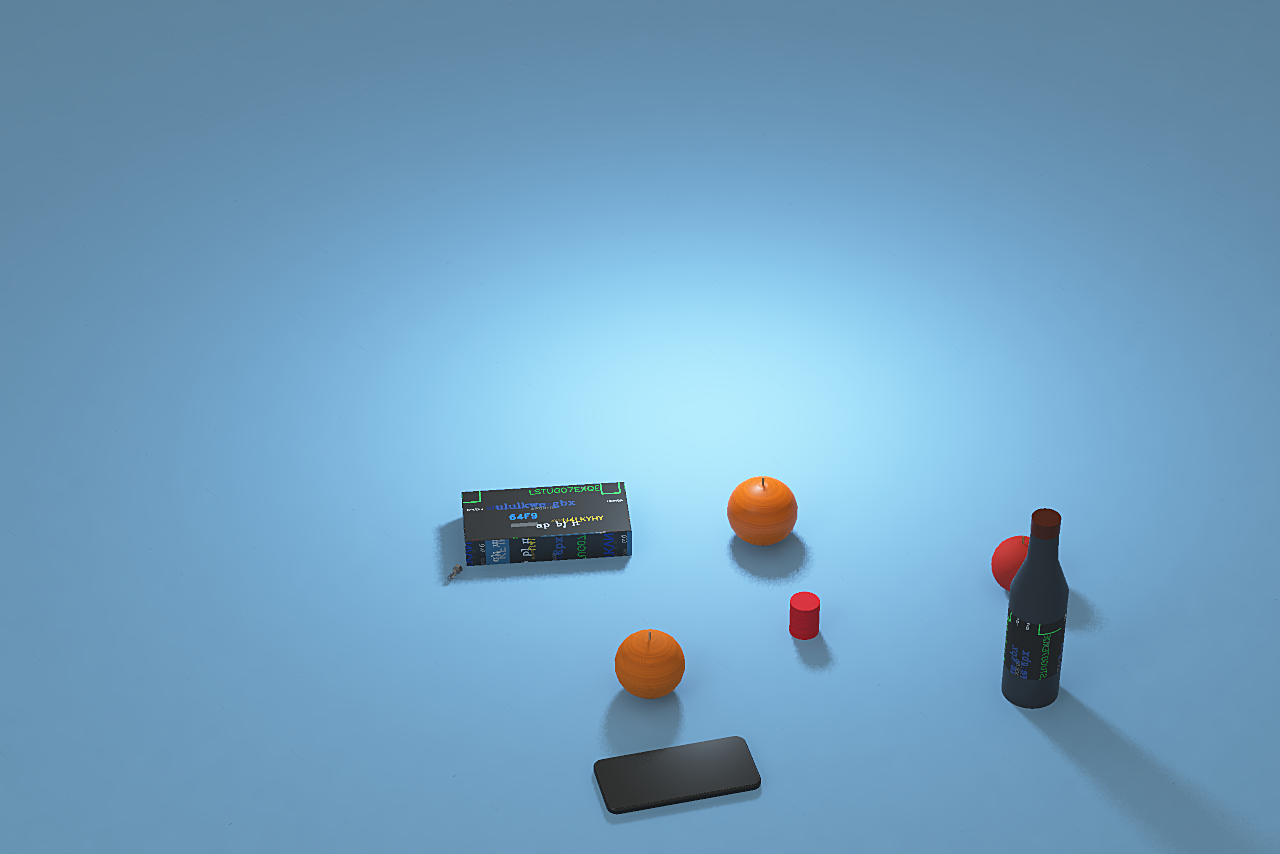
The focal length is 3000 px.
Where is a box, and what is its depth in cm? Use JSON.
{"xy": [546, 524], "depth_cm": 333.9}
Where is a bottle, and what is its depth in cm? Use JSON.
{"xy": [1036, 619], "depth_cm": 307.1}
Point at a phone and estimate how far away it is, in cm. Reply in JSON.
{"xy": [676, 775], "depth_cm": 305.2}
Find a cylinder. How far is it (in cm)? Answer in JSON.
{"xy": [804, 615], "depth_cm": 321.3}
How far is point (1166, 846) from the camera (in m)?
2.978
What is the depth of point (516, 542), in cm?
332.4
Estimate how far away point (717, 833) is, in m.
2.996
